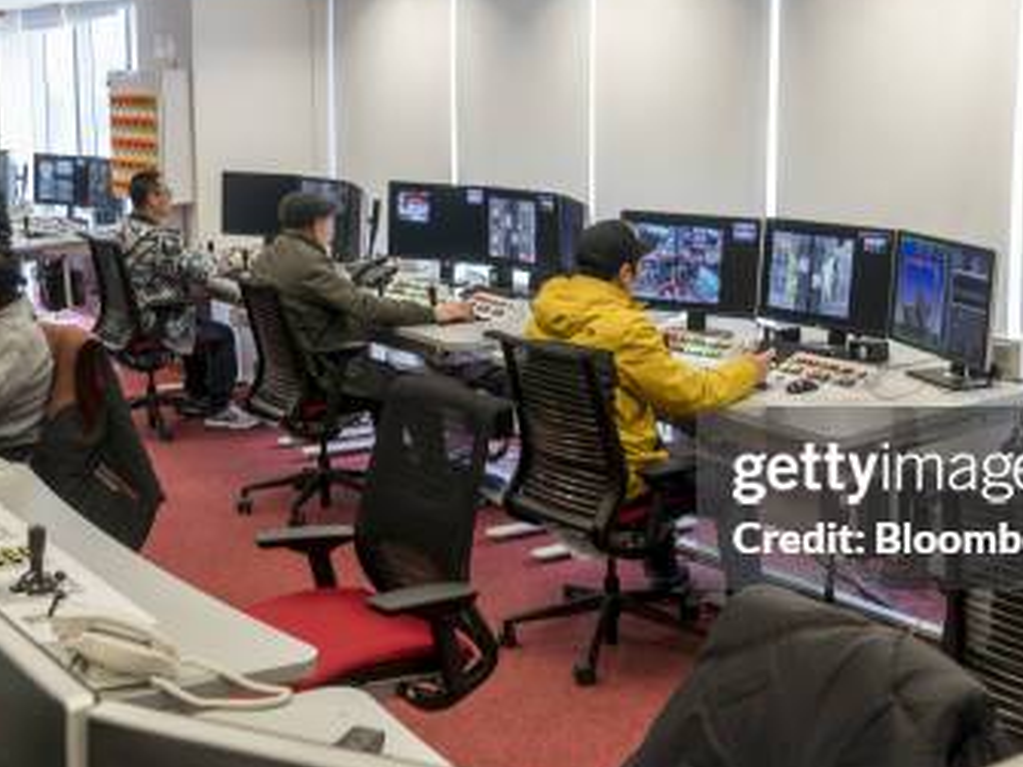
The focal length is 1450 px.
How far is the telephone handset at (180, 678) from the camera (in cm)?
188.7
